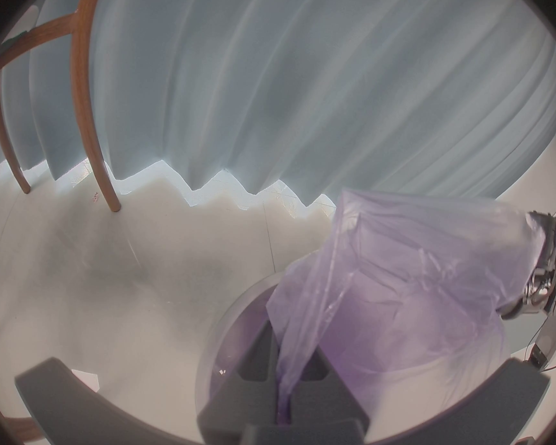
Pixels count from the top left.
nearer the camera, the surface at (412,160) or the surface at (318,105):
The surface at (318,105).
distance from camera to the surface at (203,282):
0.331 meters.
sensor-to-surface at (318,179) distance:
0.505 meters.
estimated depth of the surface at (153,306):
0.256 meters.
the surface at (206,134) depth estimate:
0.295 meters.
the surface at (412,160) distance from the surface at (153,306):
0.891 meters.
